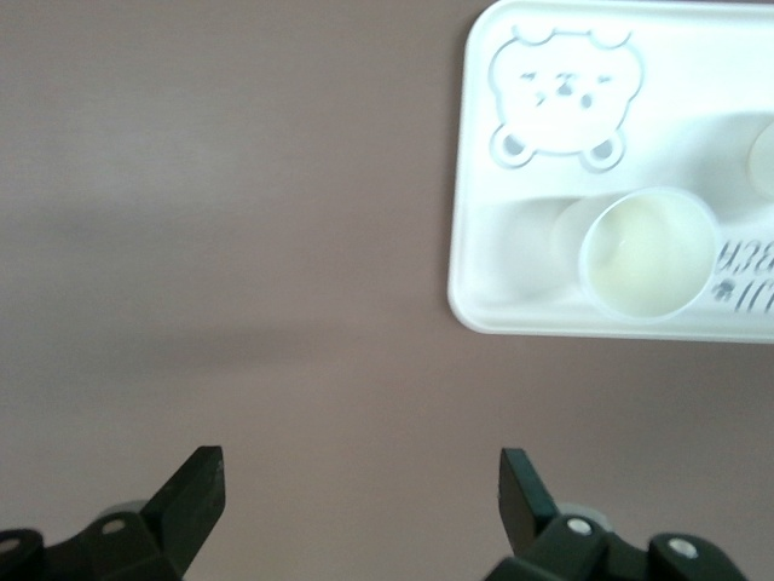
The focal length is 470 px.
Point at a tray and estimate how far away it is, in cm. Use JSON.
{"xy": [670, 79], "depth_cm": 31.1}
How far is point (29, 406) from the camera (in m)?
0.374
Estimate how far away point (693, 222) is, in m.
0.267
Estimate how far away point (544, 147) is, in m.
0.322
